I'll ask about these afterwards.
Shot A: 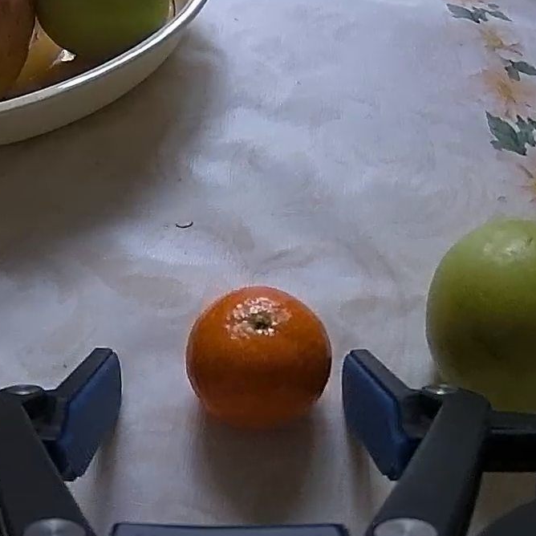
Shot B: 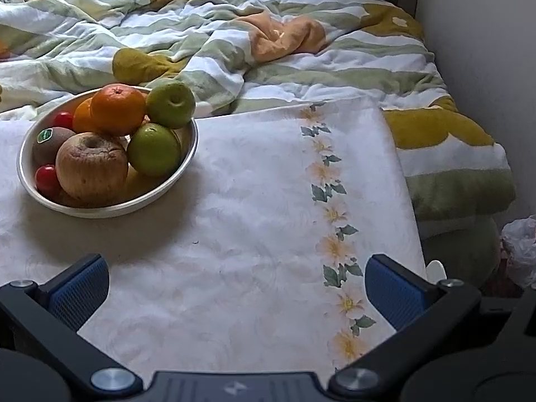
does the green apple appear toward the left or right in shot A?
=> right
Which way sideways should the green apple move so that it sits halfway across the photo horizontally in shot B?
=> right
